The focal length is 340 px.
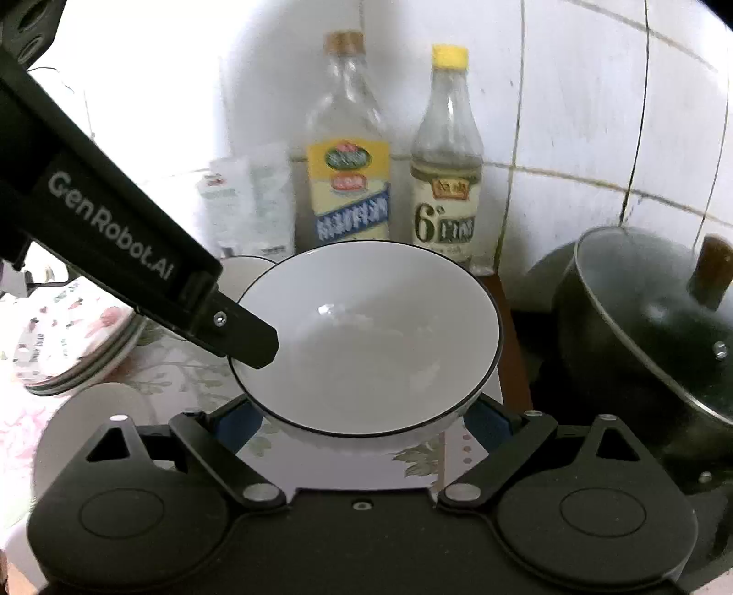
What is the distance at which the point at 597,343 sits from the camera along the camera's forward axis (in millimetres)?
175

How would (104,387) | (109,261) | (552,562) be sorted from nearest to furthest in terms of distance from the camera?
1. (552,562)
2. (109,261)
3. (104,387)

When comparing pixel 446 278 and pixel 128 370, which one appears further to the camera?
pixel 128 370

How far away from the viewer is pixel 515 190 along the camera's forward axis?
311mm

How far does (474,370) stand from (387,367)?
4.0 cm

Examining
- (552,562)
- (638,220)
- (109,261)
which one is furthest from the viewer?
(638,220)

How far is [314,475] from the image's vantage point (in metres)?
0.209

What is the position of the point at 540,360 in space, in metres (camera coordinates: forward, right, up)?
(0.289, 0.171, -0.041)

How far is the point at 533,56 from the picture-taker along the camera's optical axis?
21.5 cm

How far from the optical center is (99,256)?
63 millimetres

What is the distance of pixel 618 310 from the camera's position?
0.808 ft

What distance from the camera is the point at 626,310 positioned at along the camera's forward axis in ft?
0.805

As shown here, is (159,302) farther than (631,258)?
No

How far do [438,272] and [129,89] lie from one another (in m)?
0.424

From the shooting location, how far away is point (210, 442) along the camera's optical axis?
0.238 feet

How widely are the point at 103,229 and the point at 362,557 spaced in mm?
86

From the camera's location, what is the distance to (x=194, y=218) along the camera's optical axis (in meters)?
0.390

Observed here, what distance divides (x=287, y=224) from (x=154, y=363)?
0.198 meters

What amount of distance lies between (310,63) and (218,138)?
0.133m

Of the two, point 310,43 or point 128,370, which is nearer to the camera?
point 310,43

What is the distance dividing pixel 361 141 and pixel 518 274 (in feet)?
0.792

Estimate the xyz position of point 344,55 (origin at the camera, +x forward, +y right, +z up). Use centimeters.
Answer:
(21.9, -1.3, 21.5)

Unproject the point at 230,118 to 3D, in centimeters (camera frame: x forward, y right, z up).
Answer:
(30.1, -13.8, 21.3)
